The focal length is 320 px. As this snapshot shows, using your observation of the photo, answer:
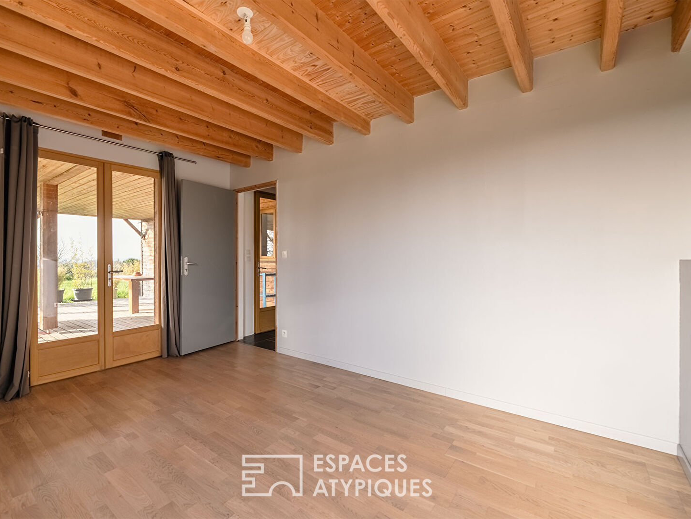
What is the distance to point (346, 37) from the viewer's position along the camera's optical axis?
2.31 meters

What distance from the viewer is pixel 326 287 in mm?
3936

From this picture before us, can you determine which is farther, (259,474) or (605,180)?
(605,180)

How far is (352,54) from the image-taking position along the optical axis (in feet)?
7.78

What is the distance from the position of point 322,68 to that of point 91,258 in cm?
326

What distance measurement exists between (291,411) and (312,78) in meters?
2.82

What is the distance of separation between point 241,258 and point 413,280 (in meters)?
2.96

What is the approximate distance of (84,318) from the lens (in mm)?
3539

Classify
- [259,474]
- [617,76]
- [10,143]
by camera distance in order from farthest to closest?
[10,143]
[617,76]
[259,474]

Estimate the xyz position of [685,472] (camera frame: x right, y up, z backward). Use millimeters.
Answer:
(2028, -1269, -1986)

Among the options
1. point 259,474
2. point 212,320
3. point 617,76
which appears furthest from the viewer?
point 212,320

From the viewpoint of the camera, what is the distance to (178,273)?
167 inches

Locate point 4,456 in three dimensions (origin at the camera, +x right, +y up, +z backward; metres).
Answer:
(-2.22, -1.28, -2.04)

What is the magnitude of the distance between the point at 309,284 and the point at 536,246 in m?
2.51

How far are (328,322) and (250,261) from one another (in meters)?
1.98

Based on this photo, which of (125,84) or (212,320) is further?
(212,320)

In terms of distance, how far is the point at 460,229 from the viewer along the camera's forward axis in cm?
295

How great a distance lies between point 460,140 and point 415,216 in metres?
0.79

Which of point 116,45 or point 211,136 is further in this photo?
point 211,136

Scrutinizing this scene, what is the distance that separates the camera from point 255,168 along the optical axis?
187 inches

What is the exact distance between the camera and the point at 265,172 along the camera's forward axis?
4.60m

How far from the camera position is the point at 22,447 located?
2.15 m

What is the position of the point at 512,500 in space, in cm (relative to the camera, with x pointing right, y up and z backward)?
(90, -129, -177)
